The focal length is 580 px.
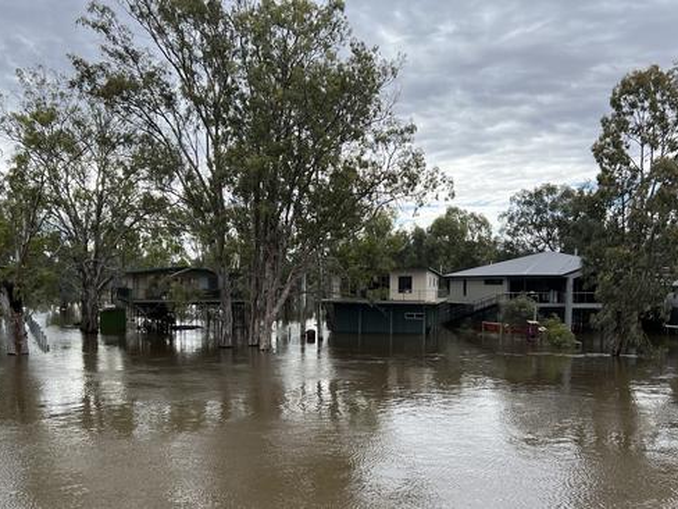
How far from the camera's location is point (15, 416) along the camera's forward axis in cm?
1485

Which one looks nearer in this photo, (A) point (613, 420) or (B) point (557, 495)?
(B) point (557, 495)

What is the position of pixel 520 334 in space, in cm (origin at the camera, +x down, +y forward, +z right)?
(562, 4106, 1276)

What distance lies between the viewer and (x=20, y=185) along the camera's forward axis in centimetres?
2681

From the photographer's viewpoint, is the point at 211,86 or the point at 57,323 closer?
the point at 211,86

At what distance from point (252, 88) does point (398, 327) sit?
21.6 meters

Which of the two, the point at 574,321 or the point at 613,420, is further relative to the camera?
the point at 574,321

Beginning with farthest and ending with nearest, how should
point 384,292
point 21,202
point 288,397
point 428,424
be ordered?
point 384,292 → point 21,202 → point 288,397 → point 428,424

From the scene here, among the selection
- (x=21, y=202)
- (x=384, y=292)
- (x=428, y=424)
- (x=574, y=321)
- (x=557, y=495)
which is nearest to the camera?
(x=557, y=495)

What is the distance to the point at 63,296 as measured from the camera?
6775 centimetres

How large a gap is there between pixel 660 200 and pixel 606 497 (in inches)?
759

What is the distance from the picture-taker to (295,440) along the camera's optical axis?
42.2 feet

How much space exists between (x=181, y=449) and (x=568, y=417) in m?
9.91

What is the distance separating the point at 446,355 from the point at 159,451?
20705 mm

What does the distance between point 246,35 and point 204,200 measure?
920cm

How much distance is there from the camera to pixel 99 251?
40.9 meters

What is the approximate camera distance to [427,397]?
60.1 ft

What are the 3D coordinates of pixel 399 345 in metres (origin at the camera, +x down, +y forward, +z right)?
(5.52, 35.35, 3.67)

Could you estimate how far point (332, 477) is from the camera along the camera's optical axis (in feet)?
34.0

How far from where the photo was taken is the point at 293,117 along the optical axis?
28.7m

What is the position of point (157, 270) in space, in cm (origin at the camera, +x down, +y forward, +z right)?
(123, 4484, -1402)

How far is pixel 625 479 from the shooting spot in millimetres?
10457

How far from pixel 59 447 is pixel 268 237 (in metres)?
20.4
